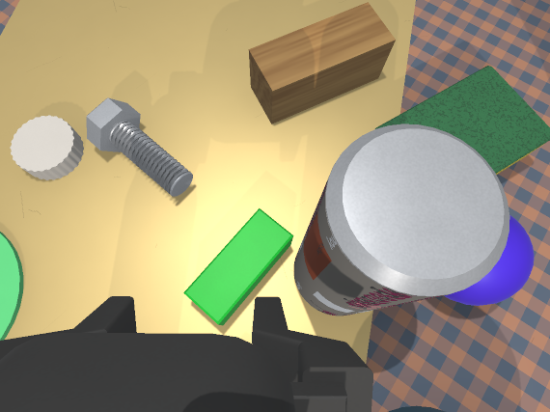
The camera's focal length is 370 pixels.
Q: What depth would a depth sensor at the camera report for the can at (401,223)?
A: 4 inches.
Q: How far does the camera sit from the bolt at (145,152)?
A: 9 inches.
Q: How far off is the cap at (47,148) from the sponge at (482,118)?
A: 11 inches.
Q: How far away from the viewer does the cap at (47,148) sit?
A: 9 inches.
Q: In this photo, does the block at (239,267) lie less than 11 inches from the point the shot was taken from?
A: Yes.
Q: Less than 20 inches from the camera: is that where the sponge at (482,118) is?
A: Yes.
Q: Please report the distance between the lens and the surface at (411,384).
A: 8 inches.
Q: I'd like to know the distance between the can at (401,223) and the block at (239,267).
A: 5 inches.
